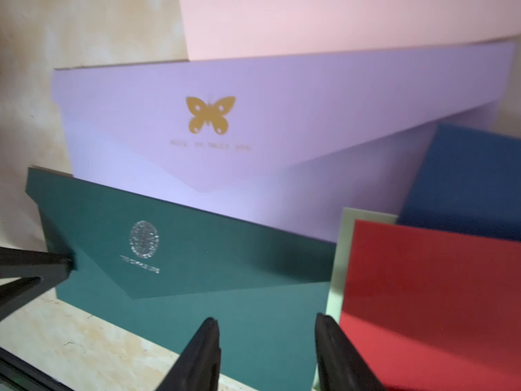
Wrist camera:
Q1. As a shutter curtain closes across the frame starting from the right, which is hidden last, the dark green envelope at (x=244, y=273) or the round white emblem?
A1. the round white emblem

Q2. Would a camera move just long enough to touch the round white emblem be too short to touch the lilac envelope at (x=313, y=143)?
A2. no

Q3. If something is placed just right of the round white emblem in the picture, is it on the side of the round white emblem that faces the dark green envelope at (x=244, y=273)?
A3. yes

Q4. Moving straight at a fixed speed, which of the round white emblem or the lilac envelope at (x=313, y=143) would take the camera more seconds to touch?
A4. the round white emblem

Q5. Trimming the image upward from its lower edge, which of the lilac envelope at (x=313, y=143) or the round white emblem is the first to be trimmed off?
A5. the round white emblem

